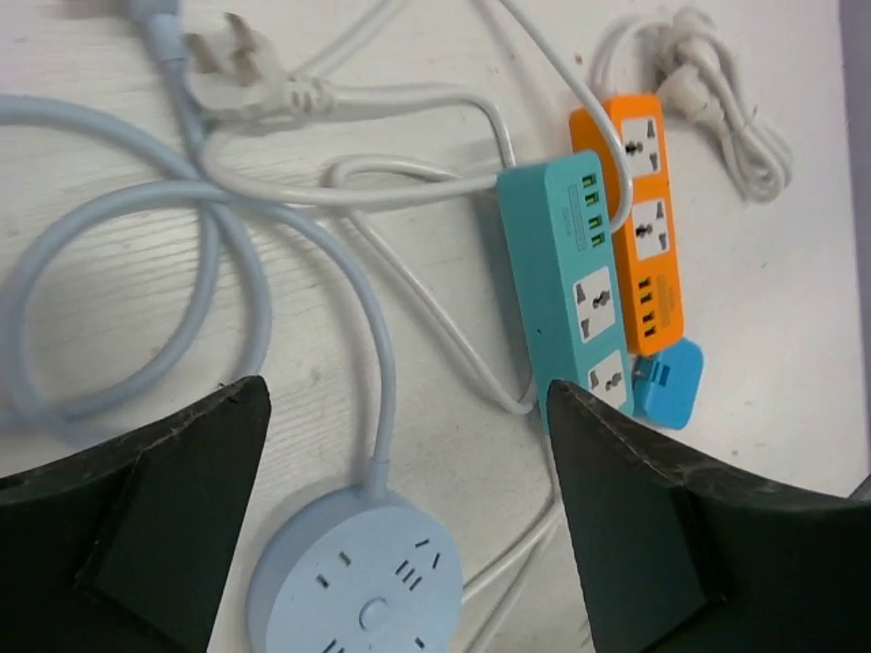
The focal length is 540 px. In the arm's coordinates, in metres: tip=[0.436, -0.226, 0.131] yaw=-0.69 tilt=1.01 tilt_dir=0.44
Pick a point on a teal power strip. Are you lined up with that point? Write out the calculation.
Teal power strip: pixel (572, 294)
Going straight down, the gripper lands at: (279, 367)
Offset right in the image ≈ 0.133 m
Offset up in the image ≈ 0.034 m
Image right, in the arm's axes = (cos(yaw), sin(yaw)) = (cos(-0.69), sin(-0.69)) = (0.771, -0.637)
Image up, in the arm's axes = (-sin(yaw), cos(yaw)) = (0.637, 0.771)
Move = offset right × image right + offset up × image up = 0.133 × (0.771, -0.637) + 0.034 × (0.637, 0.771) = (0.124, -0.059) m
Target = tip + move = (0.436, -0.226) + (0.124, -0.059) = (0.560, -0.285) m
Distance to move = √(0.124² + (-0.059)²) = 0.137 m
Lined up (within 0.02 m)? 0.137 ≥ 0.02, so no
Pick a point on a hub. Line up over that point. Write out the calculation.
Hub: pixel (361, 585)
Going straight down, the gripper lands at: (279, 367)
Offset right in the image ≈ 0.029 m
Offset up in the image ≈ -0.098 m
Image right, in the arm's axes = (cos(yaw), sin(yaw)) = (cos(-0.69), sin(-0.69)) = (0.771, -0.637)
Image up, in the arm's axes = (-sin(yaw), cos(yaw)) = (0.637, 0.771)
Move = offset right × image right + offset up × image up = 0.029 × (0.771, -0.637) + (-0.098) × (0.637, 0.771) = (-0.040, -0.094) m
Target = tip + move = (0.436, -0.226) + (-0.040, -0.094) = (0.396, -0.320) m
Distance to move = √((-0.040)² + (-0.094)²) = 0.102 m
Lined up before the move (within 0.02 m)? 0.102 ≥ 0.02, so no
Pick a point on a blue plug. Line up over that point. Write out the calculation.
Blue plug: pixel (671, 384)
Going straight down, the gripper lands at: (279, 367)
Offset right in the image ≈ 0.273 m
Offset up in the image ≈ -0.023 m
Image right, in the arm's axes = (cos(yaw), sin(yaw)) = (cos(-0.69), sin(-0.69)) = (0.771, -0.637)
Image up, in the arm's axes = (-sin(yaw), cos(yaw)) = (0.637, 0.771)
Move = offset right × image right + offset up × image up = 0.273 × (0.771, -0.637) + (-0.023) × (0.637, 0.771) = (0.196, -0.192) m
Target = tip + move = (0.436, -0.226) + (0.196, -0.192) = (0.632, -0.418) m
Distance to move = √(0.196² + (-0.192)²) = 0.274 m
Lined up before the move (within 0.02 m)? 0.274 ≥ 0.02, so no
